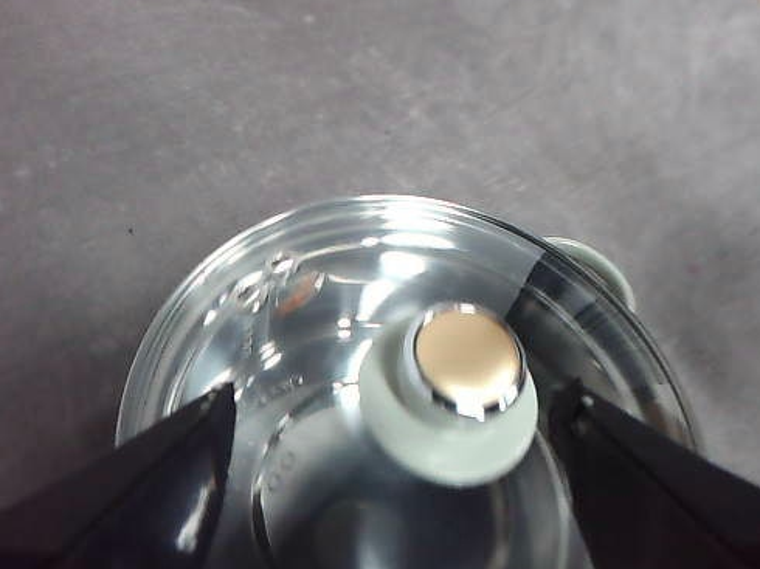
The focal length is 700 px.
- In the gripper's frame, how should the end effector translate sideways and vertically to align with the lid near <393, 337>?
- left: 0.1 cm, then down: 5.1 cm
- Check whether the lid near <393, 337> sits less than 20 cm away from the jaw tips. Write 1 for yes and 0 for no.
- 1
